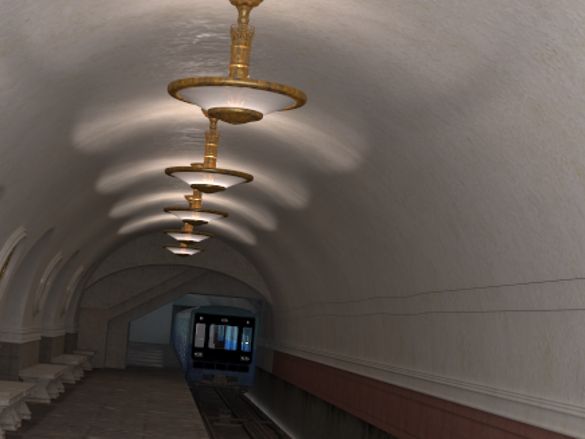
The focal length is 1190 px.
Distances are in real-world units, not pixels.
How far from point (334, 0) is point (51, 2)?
2017 mm

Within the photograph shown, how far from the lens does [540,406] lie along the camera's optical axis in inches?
401

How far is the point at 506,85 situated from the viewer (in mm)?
8389

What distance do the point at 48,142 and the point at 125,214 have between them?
1185 cm

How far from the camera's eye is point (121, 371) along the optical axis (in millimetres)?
32855

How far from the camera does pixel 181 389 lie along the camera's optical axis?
26.8m

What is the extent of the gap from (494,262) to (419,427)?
13.6 feet

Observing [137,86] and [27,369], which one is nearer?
[137,86]

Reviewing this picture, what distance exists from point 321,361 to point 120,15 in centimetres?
1542

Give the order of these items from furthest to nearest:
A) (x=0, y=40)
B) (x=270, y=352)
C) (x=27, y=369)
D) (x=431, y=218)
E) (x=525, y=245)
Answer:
1. (x=270, y=352)
2. (x=27, y=369)
3. (x=431, y=218)
4. (x=525, y=245)
5. (x=0, y=40)

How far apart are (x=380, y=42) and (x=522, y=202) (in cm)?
175

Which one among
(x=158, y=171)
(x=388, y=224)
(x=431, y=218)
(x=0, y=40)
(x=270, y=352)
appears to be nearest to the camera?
(x=0, y=40)

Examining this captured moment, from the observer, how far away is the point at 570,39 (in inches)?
279

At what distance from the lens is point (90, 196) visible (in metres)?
18.5

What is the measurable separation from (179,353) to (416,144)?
40.6 metres

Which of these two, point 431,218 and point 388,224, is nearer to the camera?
point 431,218

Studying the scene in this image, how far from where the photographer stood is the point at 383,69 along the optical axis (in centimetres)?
981

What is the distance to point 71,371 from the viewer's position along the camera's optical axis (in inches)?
1009

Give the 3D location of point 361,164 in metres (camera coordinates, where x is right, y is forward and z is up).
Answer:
(0.76, 13.43, 0.61)

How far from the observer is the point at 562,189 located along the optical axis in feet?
28.8

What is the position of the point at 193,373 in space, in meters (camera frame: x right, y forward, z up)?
(-3.06, 36.78, -4.80)

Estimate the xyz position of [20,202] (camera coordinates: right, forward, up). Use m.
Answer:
(-3.24, 14.02, 0.22)

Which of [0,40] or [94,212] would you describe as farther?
[94,212]
